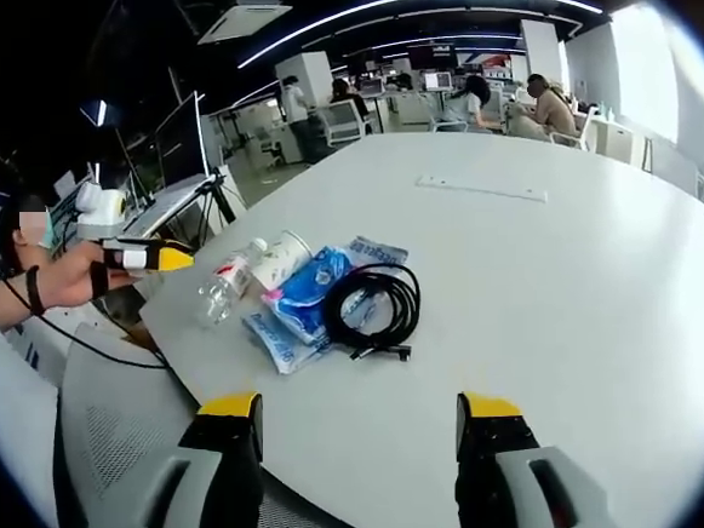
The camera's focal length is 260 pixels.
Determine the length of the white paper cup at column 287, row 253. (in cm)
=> 8.3 cm
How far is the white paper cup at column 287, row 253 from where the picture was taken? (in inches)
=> 13.4 in
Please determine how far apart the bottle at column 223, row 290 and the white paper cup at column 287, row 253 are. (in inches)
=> 4.5 in
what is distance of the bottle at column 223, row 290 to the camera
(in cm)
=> 34.4 cm
